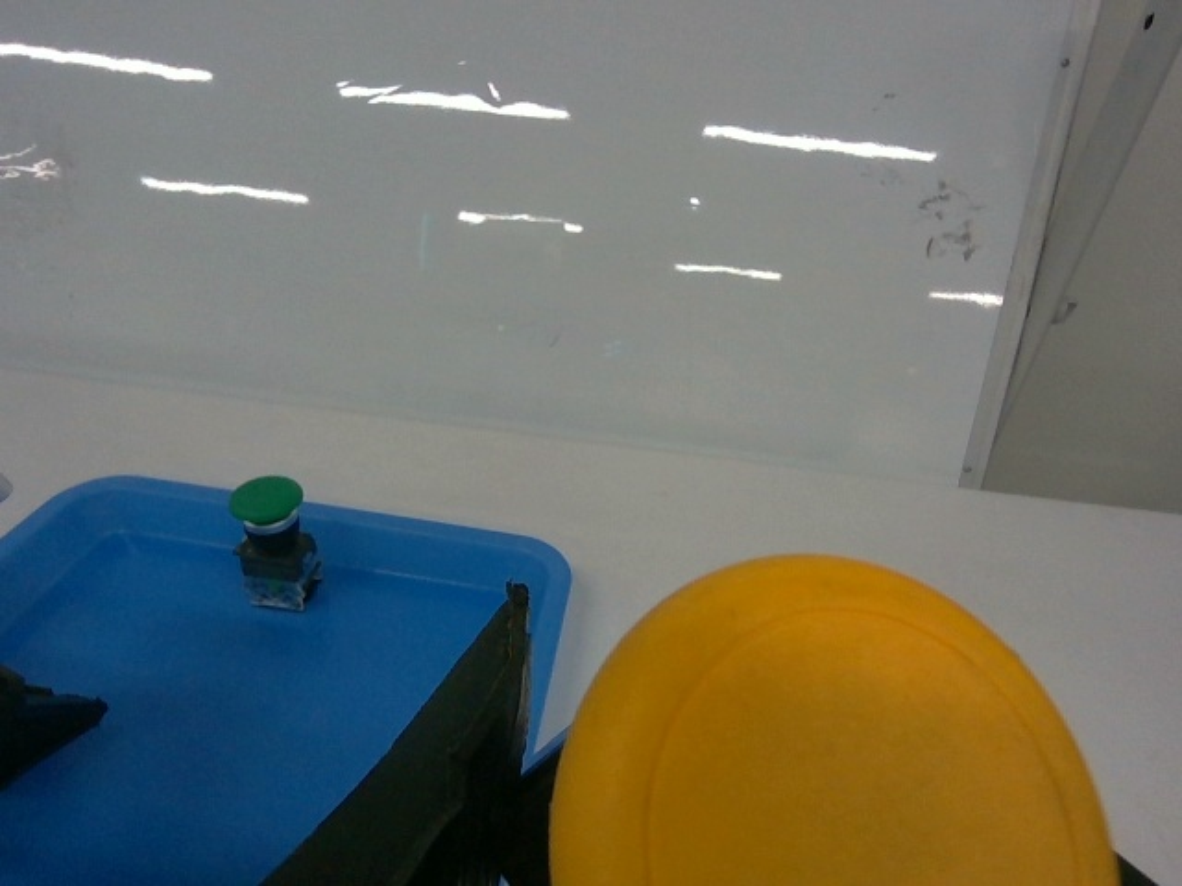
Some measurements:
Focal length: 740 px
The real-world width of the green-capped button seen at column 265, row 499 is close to 3.8 centimetres.
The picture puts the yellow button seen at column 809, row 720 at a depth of 6.6 centimetres.
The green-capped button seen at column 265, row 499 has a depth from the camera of 40.4 centimetres.
